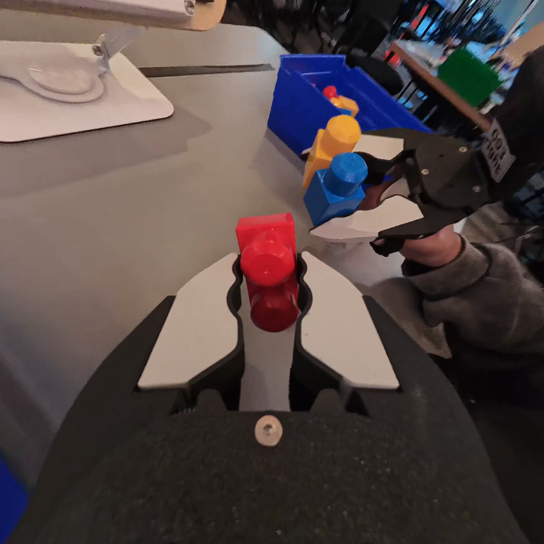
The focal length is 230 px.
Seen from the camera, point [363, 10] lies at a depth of 1532 mm.
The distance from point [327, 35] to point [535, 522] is 4615 mm.
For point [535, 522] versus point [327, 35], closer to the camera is point [535, 522].
